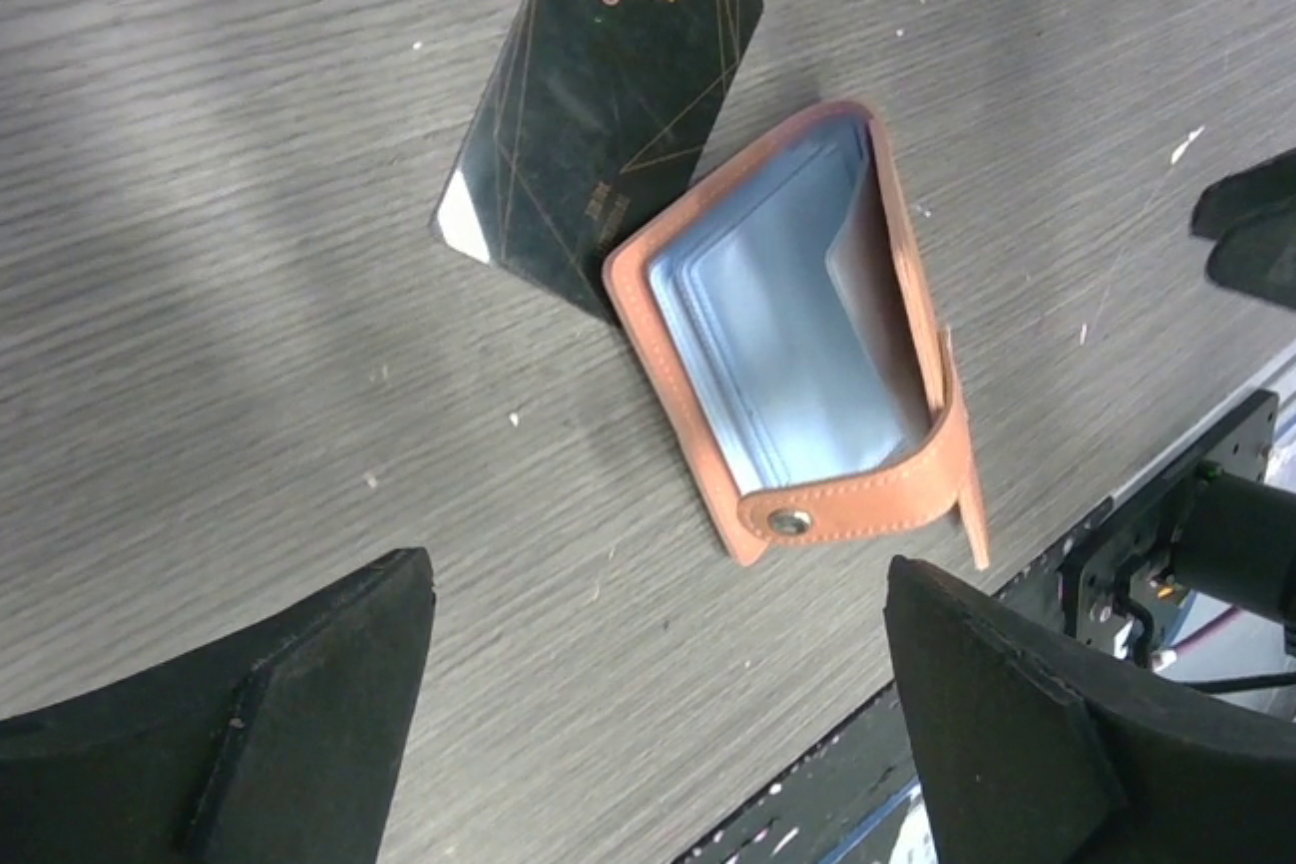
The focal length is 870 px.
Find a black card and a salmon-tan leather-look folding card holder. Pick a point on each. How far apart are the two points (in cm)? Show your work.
Black card: pixel (620, 56), depth ~ 18.6 cm
Salmon-tan leather-look folding card holder: pixel (767, 290), depth ~ 20.9 cm
Difference in the image plane ~ 5.8 cm
Depth difference = 20.9 - 18.6 = 2.3 cm
Distance = sqrt(difference in the image plane**2 + depth difference**2) = sqrt(5.8**2 + 2.3**2) = 6.2 cm
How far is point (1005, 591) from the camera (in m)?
0.373
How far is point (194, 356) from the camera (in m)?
0.154
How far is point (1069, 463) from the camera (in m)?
0.373
